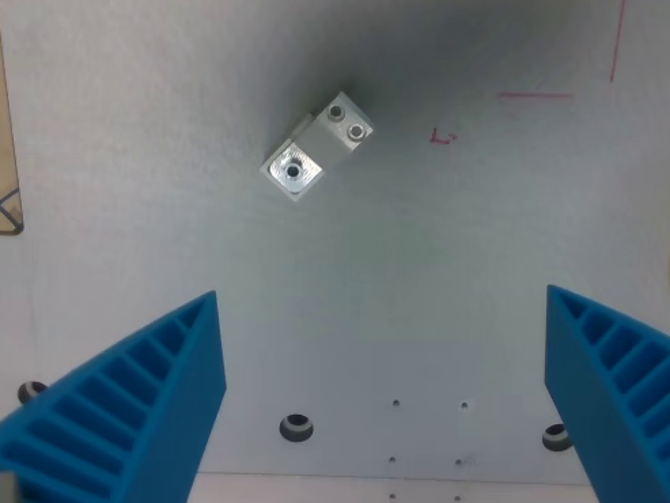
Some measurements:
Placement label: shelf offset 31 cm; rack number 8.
Q1. How far does the camera sit from the small shiny aluminium block near [317, 147]? No need to be exact.
A1. The distance from the camera to the small shiny aluminium block near [317, 147] is 35 cm.

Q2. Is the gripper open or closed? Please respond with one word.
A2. Open

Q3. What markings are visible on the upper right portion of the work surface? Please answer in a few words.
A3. Red lines and a small red scribble

Q4. Estimate depth: the grey metal plate near [451, 256]. No need to be exact.
A4. The grey metal plate near [451, 256] sits 40 cm from the camera.

Q5. How much further from the camera does pixel [460, 453] appear to be than pixel [71, 125]? No need to be exact.
A5. Seen from the camera, pixel [460, 453] lies further off than pixel [71, 125] by about 7 cm.

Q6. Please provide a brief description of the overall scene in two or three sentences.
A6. A small silver metal part with several holes rests on a grey work surface. Two blue ribbed gripper fingers extend into view from the lower left and lower right. Several round holes are visible along the lower part of the surface.

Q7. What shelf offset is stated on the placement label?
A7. The stated shelf offset is 31 cm.

